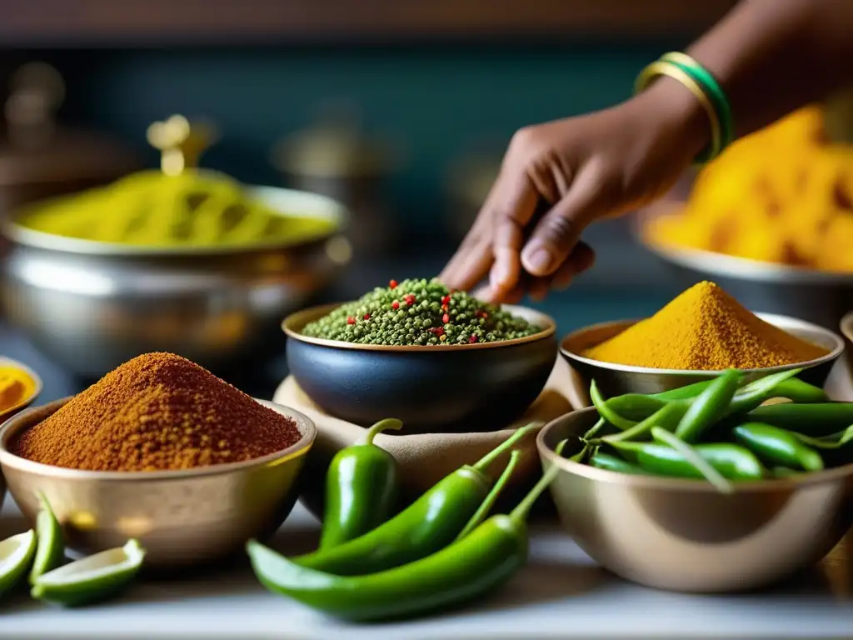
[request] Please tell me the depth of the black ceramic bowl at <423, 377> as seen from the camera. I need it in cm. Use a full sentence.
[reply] Seen from the camera, the black ceramic bowl at <423, 377> lies at a depth of 84.1 cm.
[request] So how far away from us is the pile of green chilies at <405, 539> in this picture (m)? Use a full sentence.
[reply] The z-distance from the camera to the pile of green chilies at <405, 539> is 0.765 m.
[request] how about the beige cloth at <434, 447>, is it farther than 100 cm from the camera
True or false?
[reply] False.
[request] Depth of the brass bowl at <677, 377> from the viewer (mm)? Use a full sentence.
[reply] In camera coordinates, the brass bowl at <677, 377> has a depth of 837 mm.
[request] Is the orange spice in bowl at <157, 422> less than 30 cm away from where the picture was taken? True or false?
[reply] False.
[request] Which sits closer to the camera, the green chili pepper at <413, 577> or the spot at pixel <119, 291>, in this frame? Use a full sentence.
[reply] From the camera's viewpoint, the closer of the green chili pepper at <413, 577> and the spot at pixel <119, 291> is the green chili pepper at <413, 577>.
